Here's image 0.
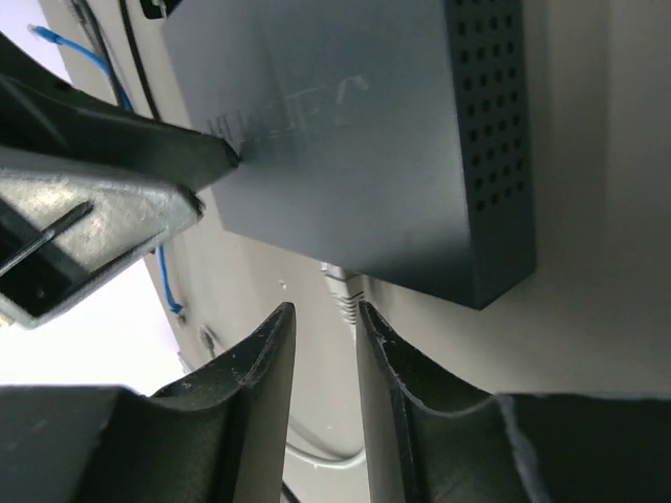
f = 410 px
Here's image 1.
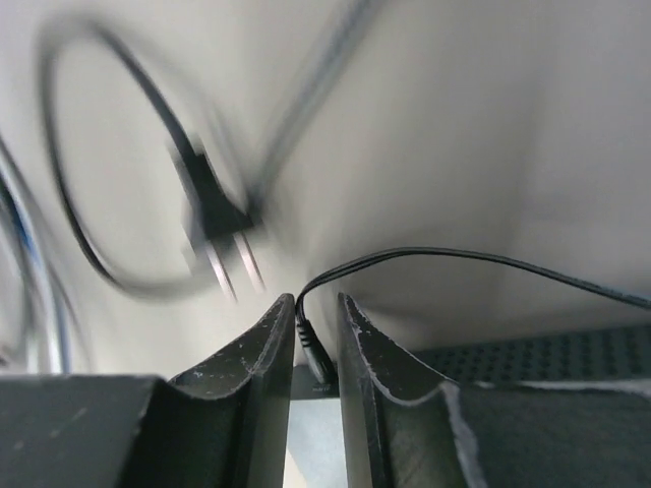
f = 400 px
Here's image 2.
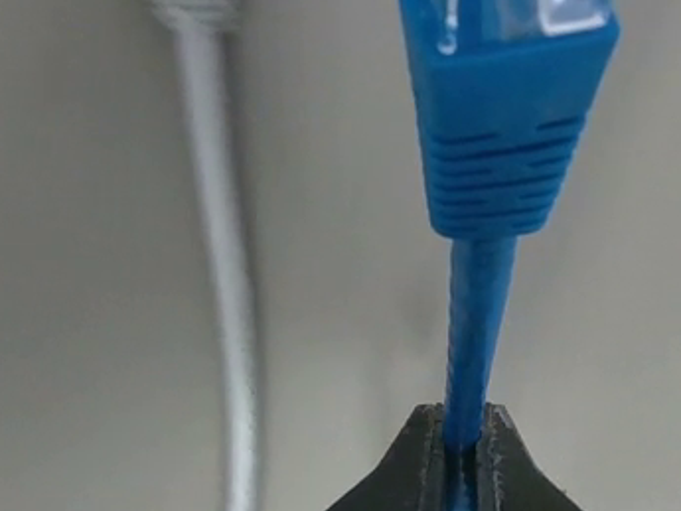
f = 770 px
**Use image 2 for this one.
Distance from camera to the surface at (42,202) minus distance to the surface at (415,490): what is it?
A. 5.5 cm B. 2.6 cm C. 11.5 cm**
A. 5.5 cm

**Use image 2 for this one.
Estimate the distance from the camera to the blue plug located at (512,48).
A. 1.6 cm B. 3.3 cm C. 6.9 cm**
C. 6.9 cm

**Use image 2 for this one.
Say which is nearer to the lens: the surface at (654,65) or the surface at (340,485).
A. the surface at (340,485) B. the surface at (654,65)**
B. the surface at (654,65)

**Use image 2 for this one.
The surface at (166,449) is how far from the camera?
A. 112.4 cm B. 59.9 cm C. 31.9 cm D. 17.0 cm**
D. 17.0 cm

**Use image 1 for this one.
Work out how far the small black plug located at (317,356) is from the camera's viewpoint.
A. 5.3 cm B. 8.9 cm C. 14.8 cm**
C. 14.8 cm

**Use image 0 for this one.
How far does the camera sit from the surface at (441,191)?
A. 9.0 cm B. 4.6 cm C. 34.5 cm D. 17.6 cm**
A. 9.0 cm

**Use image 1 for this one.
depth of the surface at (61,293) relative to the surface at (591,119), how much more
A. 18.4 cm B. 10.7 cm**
A. 18.4 cm

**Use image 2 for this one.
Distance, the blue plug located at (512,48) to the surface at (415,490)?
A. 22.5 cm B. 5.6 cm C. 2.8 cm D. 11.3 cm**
B. 5.6 cm

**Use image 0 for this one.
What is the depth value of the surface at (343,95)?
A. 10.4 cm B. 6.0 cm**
A. 10.4 cm

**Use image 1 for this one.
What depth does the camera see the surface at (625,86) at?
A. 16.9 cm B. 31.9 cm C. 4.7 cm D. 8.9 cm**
D. 8.9 cm

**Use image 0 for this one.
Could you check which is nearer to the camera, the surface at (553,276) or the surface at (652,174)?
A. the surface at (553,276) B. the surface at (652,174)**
B. the surface at (652,174)

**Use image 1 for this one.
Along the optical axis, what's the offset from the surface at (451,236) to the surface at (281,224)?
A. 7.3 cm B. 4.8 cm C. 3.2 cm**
C. 3.2 cm

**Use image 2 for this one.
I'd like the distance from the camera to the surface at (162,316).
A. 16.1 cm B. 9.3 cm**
A. 16.1 cm

